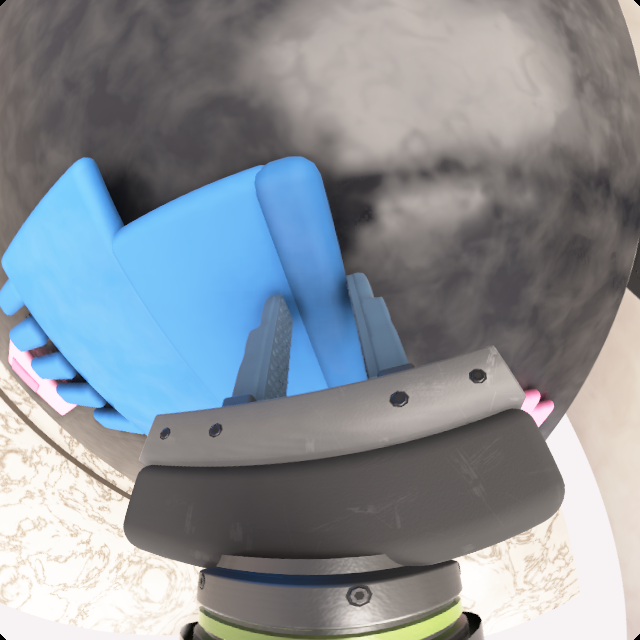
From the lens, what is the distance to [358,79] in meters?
0.112

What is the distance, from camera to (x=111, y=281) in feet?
0.495

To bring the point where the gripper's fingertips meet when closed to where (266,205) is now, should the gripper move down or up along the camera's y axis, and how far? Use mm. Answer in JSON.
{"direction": "up", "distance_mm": 41}

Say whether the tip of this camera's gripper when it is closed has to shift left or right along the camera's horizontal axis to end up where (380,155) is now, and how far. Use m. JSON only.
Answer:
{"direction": "right", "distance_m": 0.038}

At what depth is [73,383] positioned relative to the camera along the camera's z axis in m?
0.296

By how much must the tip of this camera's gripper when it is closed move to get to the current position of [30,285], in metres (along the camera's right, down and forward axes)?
(-0.288, -0.022, 0.001)

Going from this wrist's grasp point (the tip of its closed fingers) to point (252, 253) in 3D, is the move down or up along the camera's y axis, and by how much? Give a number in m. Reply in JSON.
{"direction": "up", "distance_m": 0.023}

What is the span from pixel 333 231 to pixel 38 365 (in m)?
0.478

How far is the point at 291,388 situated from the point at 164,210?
0.157 metres

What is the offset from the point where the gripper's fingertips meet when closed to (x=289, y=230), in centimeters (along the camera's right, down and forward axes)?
(-1.3, -3.0, -3.1)

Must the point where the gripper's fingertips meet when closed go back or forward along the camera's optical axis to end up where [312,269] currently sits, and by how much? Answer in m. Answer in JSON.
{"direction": "back", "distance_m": 0.018}

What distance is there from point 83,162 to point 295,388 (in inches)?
8.91

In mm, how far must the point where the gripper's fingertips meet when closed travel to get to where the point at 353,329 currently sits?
32

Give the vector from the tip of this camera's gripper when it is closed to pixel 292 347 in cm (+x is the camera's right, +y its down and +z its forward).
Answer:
(-1.7, 3.1, 2.5)

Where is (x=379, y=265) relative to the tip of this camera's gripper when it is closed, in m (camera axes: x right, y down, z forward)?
(0.043, -0.027, 0.033)

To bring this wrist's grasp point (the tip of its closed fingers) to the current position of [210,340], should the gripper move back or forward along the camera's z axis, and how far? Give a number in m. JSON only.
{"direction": "forward", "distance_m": 0.026}

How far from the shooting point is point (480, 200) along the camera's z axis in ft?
0.494

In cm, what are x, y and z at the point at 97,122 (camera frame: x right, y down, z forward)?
(-16.8, -14.9, 11.4)

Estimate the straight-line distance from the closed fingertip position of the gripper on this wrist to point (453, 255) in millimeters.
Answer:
108

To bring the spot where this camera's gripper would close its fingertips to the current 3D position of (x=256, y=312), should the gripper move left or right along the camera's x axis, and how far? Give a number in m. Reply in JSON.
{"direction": "left", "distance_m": 0.038}
